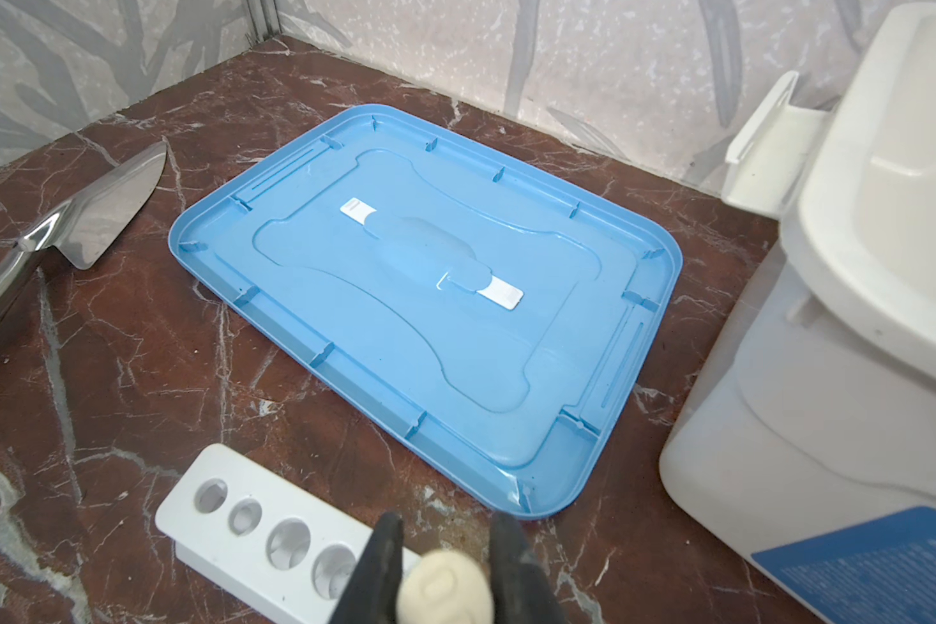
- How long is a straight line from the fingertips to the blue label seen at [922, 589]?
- The blue label seen at [922, 589] is 175 millimeters away.
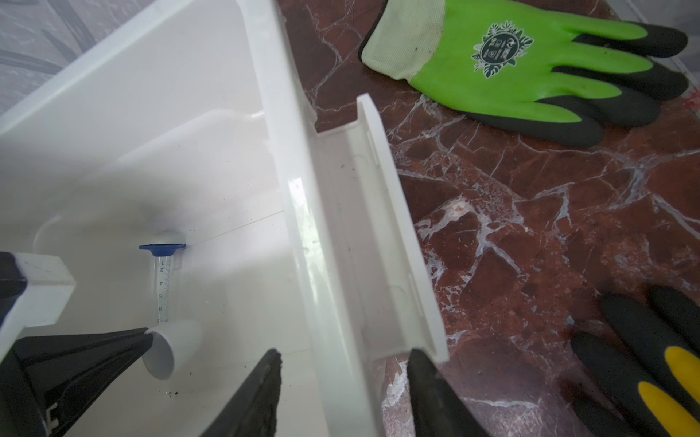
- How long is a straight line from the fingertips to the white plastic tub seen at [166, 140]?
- The white plastic tub seen at [166, 140] is 180 millimeters away.
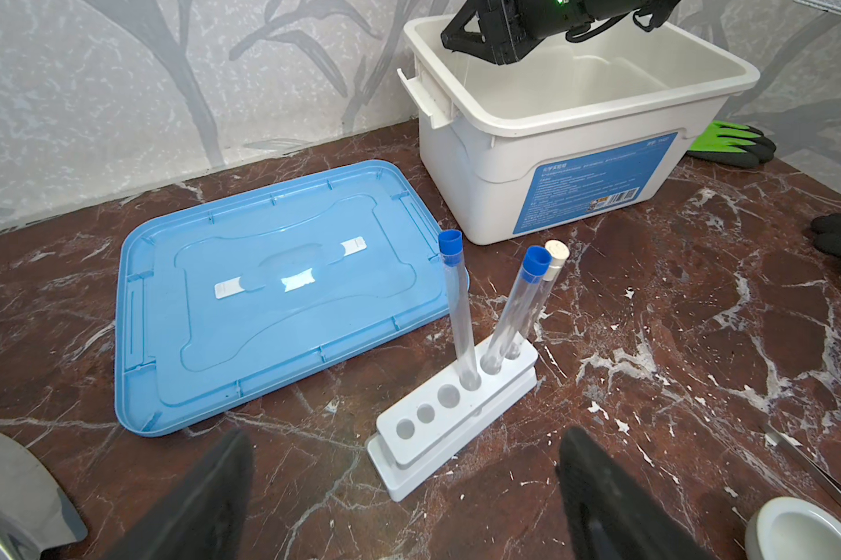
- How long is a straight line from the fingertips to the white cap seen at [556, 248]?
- The white cap seen at [556, 248] is 186 millimeters away.
